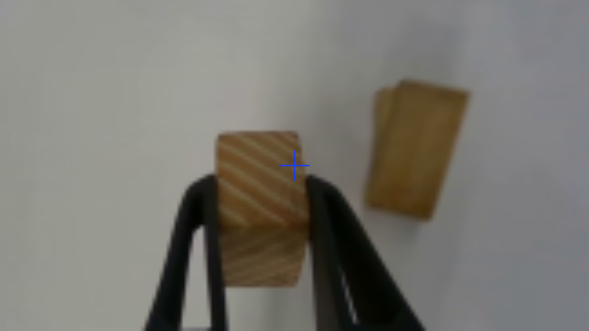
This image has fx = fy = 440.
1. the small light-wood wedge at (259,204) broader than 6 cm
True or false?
False.
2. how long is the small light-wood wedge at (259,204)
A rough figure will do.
5 cm.
